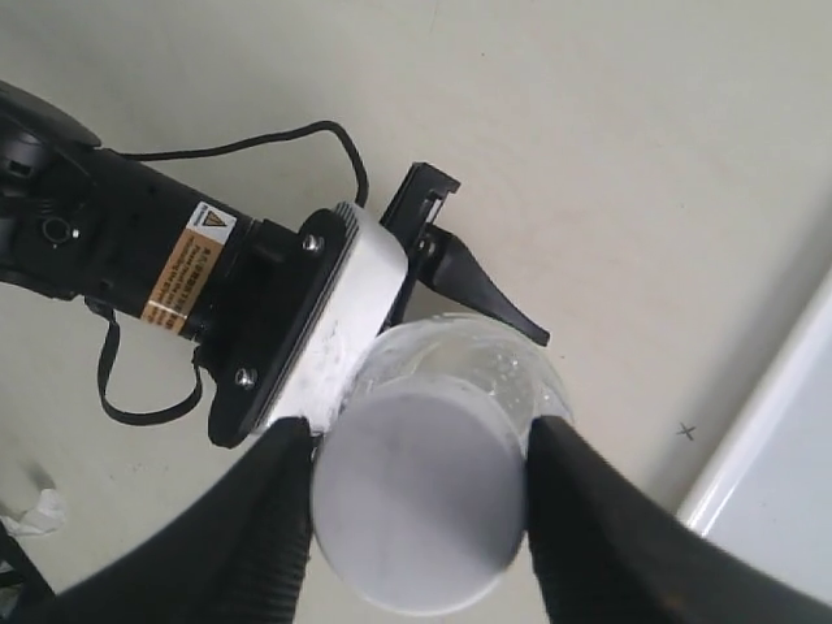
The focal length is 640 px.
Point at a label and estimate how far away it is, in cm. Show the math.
Location: (198, 250)
Endpoints: (160, 325), (218, 208)
Size in the image = sqrt((218 - 160)^2 + (325 - 208)^2) = 131 px
Actual size: about 5.1 cm
Distance from the camera = focal length * actual size / size in the image = 640 * 5.1 / 131 = 24.9 cm
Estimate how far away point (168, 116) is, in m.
0.386
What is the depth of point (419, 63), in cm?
36.4
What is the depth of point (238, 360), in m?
0.206
